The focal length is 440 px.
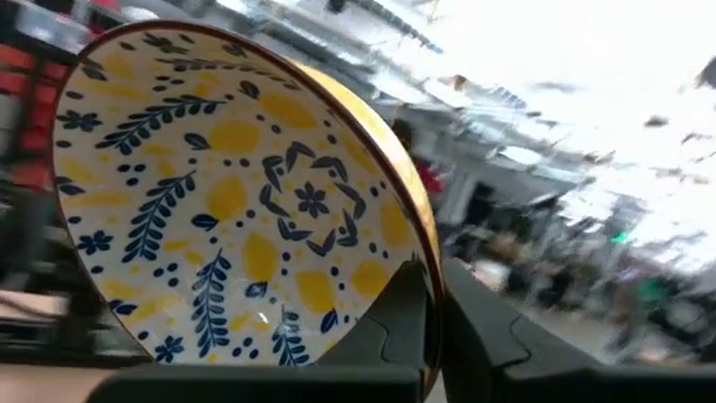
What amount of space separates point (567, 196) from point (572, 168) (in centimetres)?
35.6

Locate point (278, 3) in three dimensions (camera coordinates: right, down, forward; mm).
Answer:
(-794, -1995, 4426)

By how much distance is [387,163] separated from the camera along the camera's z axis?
87 mm

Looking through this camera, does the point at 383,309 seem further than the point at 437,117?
No

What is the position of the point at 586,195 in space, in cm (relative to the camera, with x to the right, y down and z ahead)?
(258.9, -6.7, 478.3)

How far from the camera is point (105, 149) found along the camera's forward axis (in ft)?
0.470

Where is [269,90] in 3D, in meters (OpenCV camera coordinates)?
(-0.025, -0.032, 0.126)

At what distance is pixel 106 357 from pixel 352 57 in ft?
14.522

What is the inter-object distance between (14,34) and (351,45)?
2997mm

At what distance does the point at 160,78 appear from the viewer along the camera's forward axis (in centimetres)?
12.9

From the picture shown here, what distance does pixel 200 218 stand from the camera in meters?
0.155

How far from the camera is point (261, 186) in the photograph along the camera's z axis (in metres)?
0.150

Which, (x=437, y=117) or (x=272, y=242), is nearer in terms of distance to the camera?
(x=272, y=242)

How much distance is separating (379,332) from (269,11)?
4.880 m

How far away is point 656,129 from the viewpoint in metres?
4.101

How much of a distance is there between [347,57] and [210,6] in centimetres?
143.7

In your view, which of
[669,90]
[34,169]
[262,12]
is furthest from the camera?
[262,12]

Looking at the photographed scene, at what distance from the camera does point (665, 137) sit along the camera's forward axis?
4.024 meters

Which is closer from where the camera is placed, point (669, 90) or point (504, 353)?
point (504, 353)

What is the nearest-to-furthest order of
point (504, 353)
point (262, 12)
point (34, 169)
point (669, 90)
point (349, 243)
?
point (504, 353), point (349, 243), point (34, 169), point (669, 90), point (262, 12)

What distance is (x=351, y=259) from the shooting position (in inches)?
5.61

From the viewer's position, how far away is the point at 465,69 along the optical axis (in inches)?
183.07

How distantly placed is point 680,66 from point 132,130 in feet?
15.110
